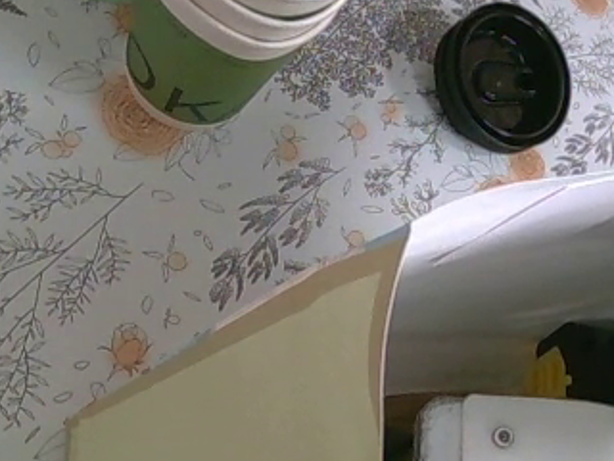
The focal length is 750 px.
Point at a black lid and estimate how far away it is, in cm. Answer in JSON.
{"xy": [501, 70], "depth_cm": 47.0}
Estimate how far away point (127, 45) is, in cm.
35.4
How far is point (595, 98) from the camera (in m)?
0.54
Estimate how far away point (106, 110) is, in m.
0.37
